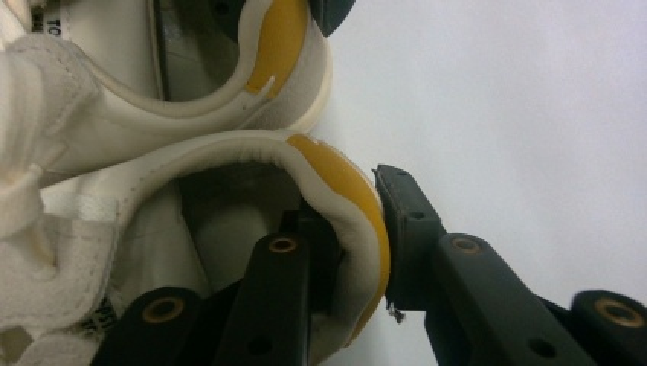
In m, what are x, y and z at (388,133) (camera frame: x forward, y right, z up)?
(0.142, 0.028, 0.021)

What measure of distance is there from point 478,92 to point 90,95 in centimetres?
13.7

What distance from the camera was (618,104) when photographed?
136 millimetres

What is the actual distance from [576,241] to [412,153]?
0.243 ft

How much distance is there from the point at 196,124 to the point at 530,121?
5.16 inches

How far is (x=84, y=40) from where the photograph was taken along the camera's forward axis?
0.082m

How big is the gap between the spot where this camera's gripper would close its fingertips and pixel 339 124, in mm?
45

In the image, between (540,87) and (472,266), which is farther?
(540,87)

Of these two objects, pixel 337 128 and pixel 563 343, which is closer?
pixel 563 343

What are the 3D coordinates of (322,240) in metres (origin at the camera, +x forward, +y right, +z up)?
(0.074, 0.000, -0.013)

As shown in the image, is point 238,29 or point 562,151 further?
point 562,151

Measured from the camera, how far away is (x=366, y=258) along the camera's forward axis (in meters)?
0.068

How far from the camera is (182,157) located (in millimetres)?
62

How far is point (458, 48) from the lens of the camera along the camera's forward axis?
0.143 m

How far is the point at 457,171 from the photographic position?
0.138 m

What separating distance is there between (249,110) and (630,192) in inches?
5.99

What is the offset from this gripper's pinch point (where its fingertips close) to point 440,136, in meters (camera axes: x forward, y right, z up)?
(0.027, 0.040, 0.027)

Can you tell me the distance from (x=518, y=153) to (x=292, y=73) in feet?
0.343

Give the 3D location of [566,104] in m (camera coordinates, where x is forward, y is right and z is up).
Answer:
(0.137, 0.102, 0.033)

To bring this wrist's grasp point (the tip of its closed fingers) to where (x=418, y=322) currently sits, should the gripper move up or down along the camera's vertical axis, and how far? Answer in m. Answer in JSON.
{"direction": "down", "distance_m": 0.049}

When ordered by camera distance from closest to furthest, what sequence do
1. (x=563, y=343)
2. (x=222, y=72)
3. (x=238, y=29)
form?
(x=563, y=343) → (x=238, y=29) → (x=222, y=72)

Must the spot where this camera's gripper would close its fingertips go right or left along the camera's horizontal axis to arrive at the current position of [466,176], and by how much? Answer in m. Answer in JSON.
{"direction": "right", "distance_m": 0.050}

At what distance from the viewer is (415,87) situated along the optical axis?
0.468ft

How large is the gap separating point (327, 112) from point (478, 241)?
91 millimetres

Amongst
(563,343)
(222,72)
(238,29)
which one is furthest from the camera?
(222,72)

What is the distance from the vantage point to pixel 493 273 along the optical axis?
0.061 meters

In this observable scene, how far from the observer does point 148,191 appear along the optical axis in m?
0.062
